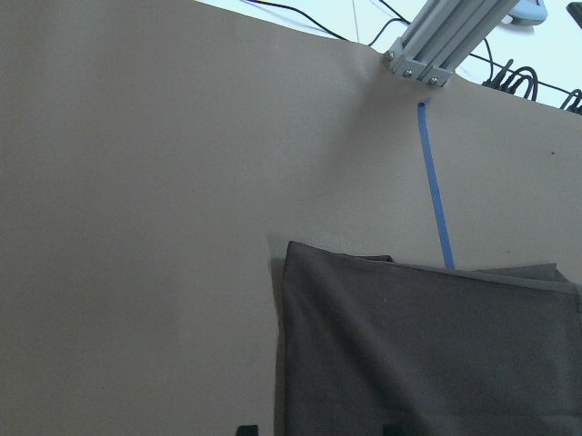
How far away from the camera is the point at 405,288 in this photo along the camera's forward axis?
1.117 ft

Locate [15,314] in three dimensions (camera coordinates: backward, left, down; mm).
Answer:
(-241, 158, 54)

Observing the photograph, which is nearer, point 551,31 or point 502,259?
point 502,259

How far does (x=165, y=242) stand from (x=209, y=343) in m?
0.075

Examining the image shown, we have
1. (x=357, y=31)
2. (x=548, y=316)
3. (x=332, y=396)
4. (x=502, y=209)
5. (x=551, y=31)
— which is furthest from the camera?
(x=551, y=31)

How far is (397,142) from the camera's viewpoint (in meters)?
0.411

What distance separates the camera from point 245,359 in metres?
0.275

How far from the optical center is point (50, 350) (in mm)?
240

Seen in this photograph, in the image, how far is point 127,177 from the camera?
29.9cm

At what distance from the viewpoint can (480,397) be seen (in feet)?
1.062

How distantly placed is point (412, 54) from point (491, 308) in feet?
0.833

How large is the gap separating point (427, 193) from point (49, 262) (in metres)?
0.312

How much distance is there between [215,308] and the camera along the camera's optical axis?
0.282 m

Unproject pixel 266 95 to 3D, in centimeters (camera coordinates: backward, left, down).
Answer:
(-37.7, 2.2, -11.1)

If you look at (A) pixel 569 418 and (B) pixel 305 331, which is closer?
(B) pixel 305 331

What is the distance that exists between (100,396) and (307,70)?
32.3 centimetres

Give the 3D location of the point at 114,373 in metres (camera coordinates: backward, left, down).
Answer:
(-0.246, 0.103, 0.089)

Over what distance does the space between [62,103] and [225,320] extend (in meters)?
0.195

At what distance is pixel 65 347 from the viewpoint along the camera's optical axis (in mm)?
243

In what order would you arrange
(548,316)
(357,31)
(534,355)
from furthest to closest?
(357,31) > (548,316) > (534,355)

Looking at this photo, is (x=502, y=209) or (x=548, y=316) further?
(x=502, y=209)

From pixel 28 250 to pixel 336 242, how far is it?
21.3cm

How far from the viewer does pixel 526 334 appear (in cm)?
36.6
